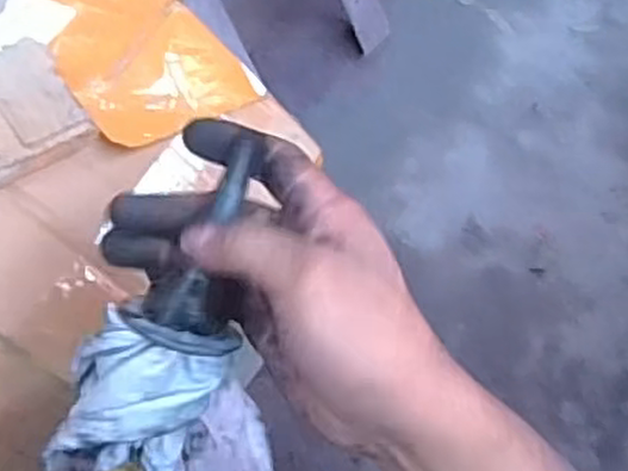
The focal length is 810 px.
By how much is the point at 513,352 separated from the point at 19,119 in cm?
51.7

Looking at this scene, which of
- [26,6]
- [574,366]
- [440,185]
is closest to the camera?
[26,6]

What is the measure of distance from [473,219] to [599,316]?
16.6 centimetres

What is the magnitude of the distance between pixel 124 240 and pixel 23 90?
0.193 m

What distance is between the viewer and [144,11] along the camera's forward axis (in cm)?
54.3

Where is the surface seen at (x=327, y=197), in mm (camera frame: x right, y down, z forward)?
(6, -15, 329)

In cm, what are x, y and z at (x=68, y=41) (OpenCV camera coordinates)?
(-15.2, -12.2, 53.1)

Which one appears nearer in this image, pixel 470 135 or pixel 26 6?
pixel 26 6

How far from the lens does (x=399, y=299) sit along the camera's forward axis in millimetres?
303

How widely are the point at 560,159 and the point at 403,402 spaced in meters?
0.666

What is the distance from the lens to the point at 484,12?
0.990 meters

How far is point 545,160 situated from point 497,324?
0.682 ft

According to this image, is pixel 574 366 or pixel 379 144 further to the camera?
pixel 379 144

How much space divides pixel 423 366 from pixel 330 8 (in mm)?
771

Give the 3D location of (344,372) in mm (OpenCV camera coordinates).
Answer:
(12, 49, 293)

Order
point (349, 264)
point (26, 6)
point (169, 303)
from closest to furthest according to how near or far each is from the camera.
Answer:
point (349, 264) < point (169, 303) < point (26, 6)

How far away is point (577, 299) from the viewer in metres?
0.828

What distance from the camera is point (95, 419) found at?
13.35 inches

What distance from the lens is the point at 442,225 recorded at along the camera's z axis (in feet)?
2.830

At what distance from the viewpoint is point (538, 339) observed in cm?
80.8

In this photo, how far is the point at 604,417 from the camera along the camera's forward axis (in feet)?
2.477

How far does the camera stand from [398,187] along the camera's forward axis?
0.900 meters

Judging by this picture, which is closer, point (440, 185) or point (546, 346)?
point (546, 346)
